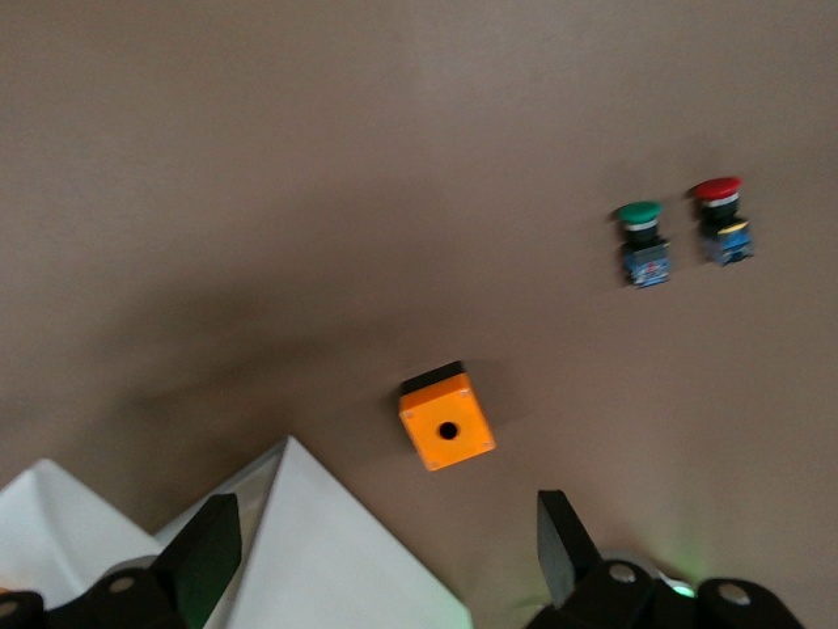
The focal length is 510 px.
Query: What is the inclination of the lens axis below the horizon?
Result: 70°
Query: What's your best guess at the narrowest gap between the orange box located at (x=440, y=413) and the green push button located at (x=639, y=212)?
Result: 21.0 cm
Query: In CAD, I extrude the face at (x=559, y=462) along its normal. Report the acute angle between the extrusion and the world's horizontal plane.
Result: 90°
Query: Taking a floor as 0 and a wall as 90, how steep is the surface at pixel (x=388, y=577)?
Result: 86°
